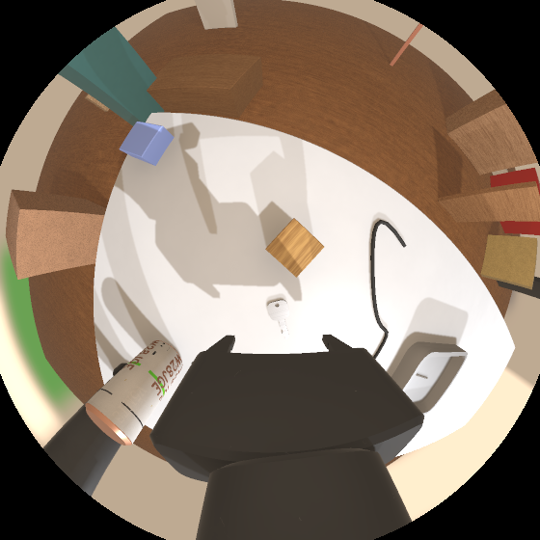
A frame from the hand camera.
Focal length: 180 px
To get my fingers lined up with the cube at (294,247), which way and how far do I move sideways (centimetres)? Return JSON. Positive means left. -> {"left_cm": -1}
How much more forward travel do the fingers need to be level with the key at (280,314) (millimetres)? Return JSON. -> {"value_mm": 37}
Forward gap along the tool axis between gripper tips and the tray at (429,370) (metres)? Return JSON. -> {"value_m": 0.03}
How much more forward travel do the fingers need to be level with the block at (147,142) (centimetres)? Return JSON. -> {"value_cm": 1}
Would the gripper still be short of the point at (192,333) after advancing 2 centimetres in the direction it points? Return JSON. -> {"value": true}
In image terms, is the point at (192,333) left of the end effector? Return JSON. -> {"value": true}
